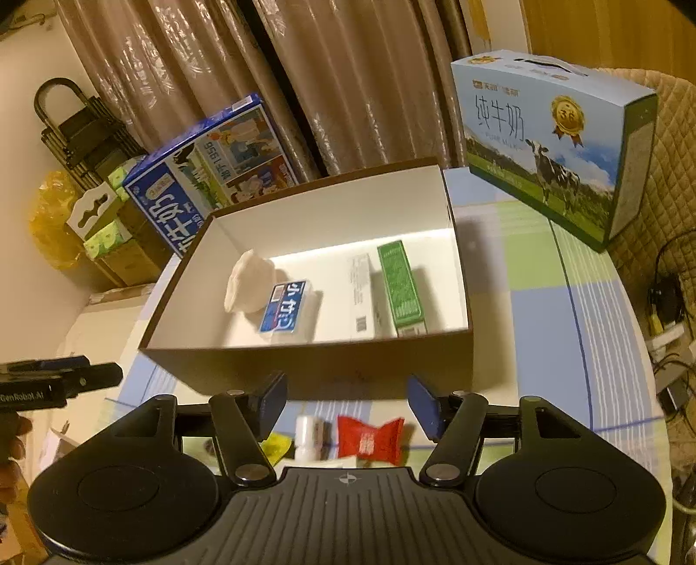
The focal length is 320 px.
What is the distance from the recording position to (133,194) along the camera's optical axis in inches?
17.81

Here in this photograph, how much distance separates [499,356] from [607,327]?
134 millimetres

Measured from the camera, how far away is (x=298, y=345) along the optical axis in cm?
24.1

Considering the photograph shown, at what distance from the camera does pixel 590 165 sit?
26.3 centimetres

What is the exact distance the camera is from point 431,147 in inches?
51.64

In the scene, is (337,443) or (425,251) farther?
(425,251)

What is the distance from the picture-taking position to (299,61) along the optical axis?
3.546ft

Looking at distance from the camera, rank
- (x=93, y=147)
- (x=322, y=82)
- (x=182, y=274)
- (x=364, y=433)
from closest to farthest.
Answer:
(x=364, y=433) → (x=182, y=274) → (x=322, y=82) → (x=93, y=147)

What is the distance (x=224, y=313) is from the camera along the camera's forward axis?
46.5 centimetres

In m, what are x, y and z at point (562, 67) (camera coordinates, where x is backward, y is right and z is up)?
(-0.251, 0.262, 0.285)

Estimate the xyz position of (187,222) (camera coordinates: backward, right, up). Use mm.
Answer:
(-531, -293, 143)

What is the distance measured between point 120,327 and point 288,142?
3.592 feet

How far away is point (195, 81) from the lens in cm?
118.2

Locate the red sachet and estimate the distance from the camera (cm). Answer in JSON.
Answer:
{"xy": [369, 439], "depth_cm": 27.4}

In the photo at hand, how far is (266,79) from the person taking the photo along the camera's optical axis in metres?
1.141

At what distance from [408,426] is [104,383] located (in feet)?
0.882

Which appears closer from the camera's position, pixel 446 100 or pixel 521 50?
pixel 521 50

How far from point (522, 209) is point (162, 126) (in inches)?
71.27
